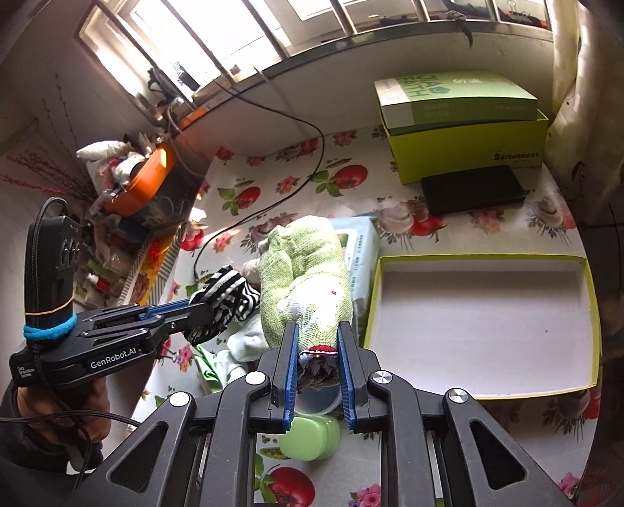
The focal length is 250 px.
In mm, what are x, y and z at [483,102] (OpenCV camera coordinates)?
(227, -205, 228)

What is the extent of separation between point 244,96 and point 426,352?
592 mm

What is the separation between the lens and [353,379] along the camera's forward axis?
0.074 metres

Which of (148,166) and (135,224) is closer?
(148,166)

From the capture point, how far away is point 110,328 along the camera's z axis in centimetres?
12.3

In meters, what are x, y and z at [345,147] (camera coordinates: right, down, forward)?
(0.072, -0.231, 0.506)

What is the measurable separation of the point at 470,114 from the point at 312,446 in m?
0.436

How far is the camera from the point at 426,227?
1.064 feet

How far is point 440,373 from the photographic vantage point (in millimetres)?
220

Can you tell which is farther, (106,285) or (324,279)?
(106,285)

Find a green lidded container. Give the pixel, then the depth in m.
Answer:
(311, 437), 0.192 m

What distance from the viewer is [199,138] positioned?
1.920 feet

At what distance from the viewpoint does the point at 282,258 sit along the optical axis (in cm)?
15.0

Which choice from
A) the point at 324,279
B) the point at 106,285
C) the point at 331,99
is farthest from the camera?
the point at 106,285

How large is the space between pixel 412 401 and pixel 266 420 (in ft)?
0.144

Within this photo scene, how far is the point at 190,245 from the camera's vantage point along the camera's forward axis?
0.537 meters

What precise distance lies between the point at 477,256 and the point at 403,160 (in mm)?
184

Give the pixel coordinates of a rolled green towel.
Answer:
(307, 273)

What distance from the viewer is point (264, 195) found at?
0.537 metres

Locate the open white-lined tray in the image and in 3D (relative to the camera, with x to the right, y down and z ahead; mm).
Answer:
(477, 314), at (188, 67, 232)
